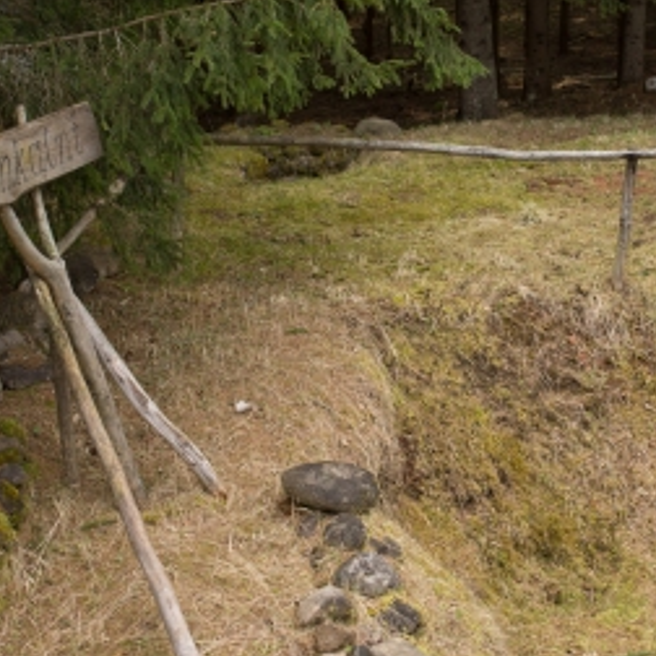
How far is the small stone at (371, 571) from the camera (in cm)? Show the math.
Opposite edges: (332, 577), (401, 577)
True size ~ 29.1 cm
Apparent size = 401 - 332 = 69 px
Focal length ~ 1180 px
Depth = focal length * true size / apparent size = 1180 * 29.1 / 69 = 497.7 cm
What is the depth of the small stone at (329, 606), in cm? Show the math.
Opposite edges: (295, 608), (354, 602)
True size ~ 23.8 cm
Apparent size = sqrt((354 - 295)**2 + (608 - 602)**2) = 59 px
Depth = focal length * true size / apparent size = 1180 * 23.8 / 59 = 476.0 cm
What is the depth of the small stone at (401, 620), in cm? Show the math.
Opposite edges: (388, 603), (418, 634)
True size ~ 18.0 cm
Apparent size = sqrt((418 - 388)**2 + (634 - 603)**2) = 43 px
Depth = focal length * true size / apparent size = 1180 * 18.0 / 43 = 494.0 cm
